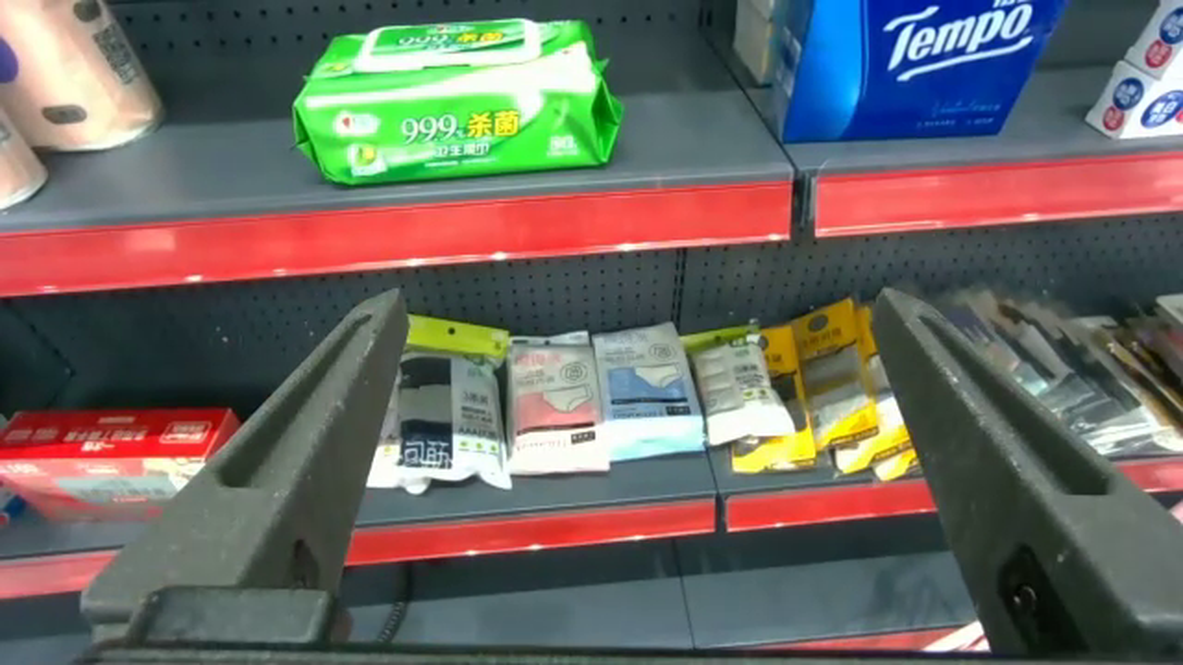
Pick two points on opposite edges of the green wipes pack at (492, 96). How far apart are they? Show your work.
Physical size: about 18.7 cm
Edges: (293, 112), (606, 88)
Size in pixels = sqrt((606 - 293)^2 + (112 - 88)^2) = 314 px
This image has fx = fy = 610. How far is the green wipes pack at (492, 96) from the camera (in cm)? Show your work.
Distance from the camera = focal length * physical size / size in pixels = 610 * 18.7 / 314 = 36.3 cm
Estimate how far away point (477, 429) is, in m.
0.728
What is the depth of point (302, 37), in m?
0.595
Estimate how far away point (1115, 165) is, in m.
0.413
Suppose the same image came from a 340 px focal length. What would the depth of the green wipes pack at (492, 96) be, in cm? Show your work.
Distance from the camera = focal length * physical size / size in pixels = 340 * 18.7 / 314 = 20.2 cm
